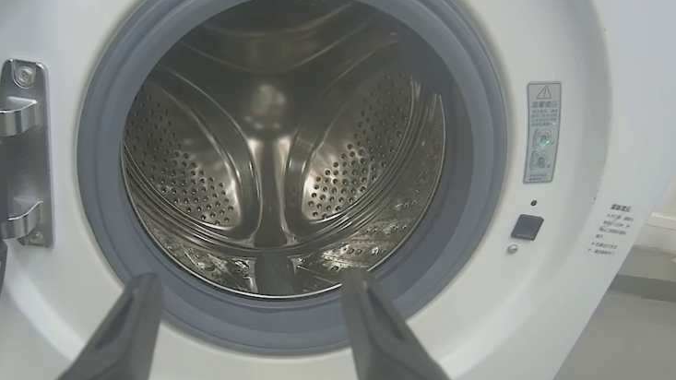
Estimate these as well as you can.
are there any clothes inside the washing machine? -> no, there aren't any clothes to be seen in it.
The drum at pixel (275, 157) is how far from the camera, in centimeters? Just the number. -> 61.9
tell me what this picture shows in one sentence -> it's a close view into a white front-loading washing machine with a shiny metal drum and a grey rubber seal, with two dark gripper fingers at the bottom of the frame.
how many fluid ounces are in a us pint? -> 16 fluid ounces
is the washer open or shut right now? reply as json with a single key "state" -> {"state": "open"}
